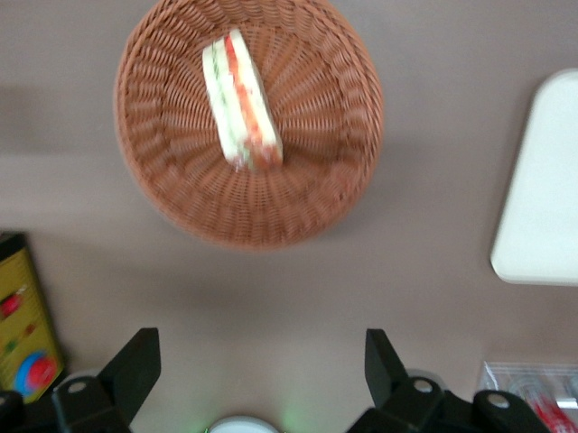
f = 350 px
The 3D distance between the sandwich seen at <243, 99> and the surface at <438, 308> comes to 40.9 cm.
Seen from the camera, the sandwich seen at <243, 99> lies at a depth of 33.6 cm.
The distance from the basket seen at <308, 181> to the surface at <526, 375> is 47.1 cm.
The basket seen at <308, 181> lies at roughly 44.8 cm from the camera.
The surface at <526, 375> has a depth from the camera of 55.3 cm.
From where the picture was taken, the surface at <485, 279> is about 49.9 cm away.
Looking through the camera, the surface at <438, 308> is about 52.2 cm away.
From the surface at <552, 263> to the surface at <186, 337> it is 55.4 cm.
